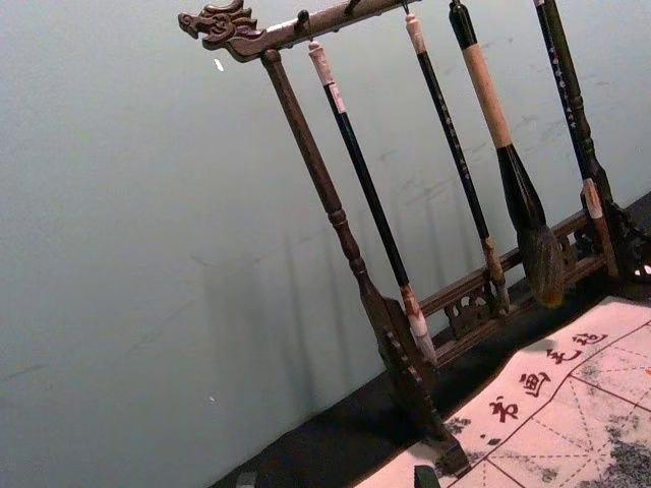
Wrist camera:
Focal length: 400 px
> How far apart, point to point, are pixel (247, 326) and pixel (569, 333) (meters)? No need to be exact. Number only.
0.27
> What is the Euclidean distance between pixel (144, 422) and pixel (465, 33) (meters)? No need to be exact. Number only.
0.40
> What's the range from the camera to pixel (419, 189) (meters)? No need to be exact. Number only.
0.40
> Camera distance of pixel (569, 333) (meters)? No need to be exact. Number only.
0.26
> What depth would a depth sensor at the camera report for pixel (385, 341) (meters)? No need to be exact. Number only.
0.23
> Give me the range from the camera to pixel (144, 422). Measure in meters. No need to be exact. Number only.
0.36
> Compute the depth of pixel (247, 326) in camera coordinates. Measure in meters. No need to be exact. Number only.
0.38
